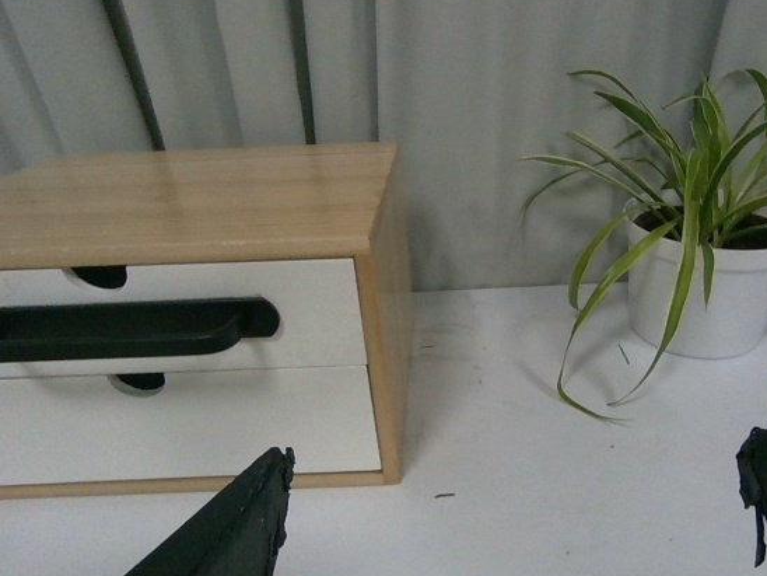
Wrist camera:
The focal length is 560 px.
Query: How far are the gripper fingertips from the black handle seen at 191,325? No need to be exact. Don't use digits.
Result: Twelve inches
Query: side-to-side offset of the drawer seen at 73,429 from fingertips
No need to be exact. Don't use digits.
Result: Eleven inches to the left
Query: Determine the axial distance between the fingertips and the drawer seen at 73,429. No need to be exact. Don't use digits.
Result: Nine inches
